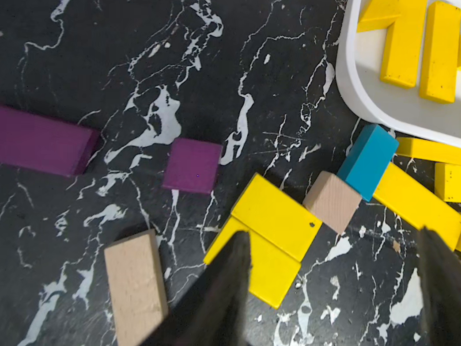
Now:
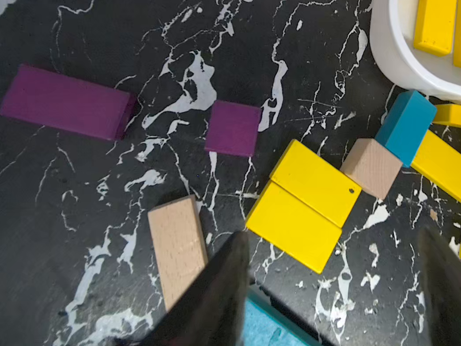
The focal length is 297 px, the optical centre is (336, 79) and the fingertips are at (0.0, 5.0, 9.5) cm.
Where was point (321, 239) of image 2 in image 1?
[279, 274]
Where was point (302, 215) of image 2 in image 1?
[261, 250]
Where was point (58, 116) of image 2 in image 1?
[18, 153]
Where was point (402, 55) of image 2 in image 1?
[357, 94]
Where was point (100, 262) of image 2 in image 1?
[55, 299]
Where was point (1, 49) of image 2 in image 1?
out of view
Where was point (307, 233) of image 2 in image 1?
[266, 268]
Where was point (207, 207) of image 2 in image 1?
[167, 242]
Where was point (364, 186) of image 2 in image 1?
[324, 220]
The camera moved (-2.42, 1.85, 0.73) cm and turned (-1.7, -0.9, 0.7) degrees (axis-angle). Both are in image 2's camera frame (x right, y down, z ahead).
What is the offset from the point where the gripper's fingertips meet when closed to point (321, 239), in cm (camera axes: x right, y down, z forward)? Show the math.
In image 1: (279, 274)
Lens distortion: small
Without the rotation = (279, 274) rotated by (1.7, 0.9, -0.7) degrees = (287, 262)
Disparity in x = 287 - 321 = -34 px
Pixels from centre = 287 - 336 = -49 px
Depth = (focal length * move right - pixels from centre * move ahead) / disparity = (297 * (-2.42) - (-49) * 0.73) / (-34) = (-718.74 - (-35.77)) / (-34) = -682.97 / (-34) = 20.1 cm
Right of the camera ≈ -1.1 cm
Down from the camera ≈ 10.2 cm
Offset = (right, down, depth) - fingertips = (-1.1, 10.2, 20.1) - (0.0, 5.0, 9.5) = (-1.1, 5.2, 10.6) cm
Between the fingers? no
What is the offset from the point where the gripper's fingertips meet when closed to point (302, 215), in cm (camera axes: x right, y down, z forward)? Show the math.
In image 1: (261, 250)
Lens distortion: small
Without the rotation = (261, 250) rotated by (1.7, 0.9, -0.7) degrees = (269, 239)
Disparity in x = 269 - 302 = -33 px
Pixels from centre = 269 - 336 = -67 px
Depth = (focal length * move right - pixels from centre * move ahead) / disparity = (297 * (-2.42) - (-67) * 0.73) / (-33) = (-718.74 - (-48.91)) / (-33) = -669.83 / (-33) = 20.3 cm
Right of the camera ≈ -2.4 cm
Down from the camera ≈ 8.7 cm
Offset = (right, down, depth) - fingertips = (-2.4, 8.7, 20.3) - (0.0, 5.0, 9.5) = (-2.4, 3.7, 10.8) cm
Between the fingers? no
